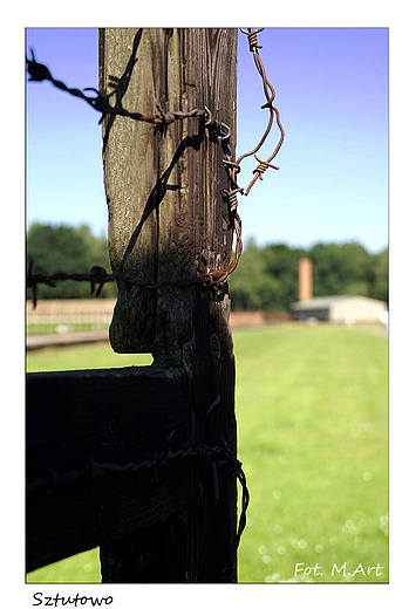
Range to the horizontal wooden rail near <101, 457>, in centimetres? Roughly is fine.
81 centimetres
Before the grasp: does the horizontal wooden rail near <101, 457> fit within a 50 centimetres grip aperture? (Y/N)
Y
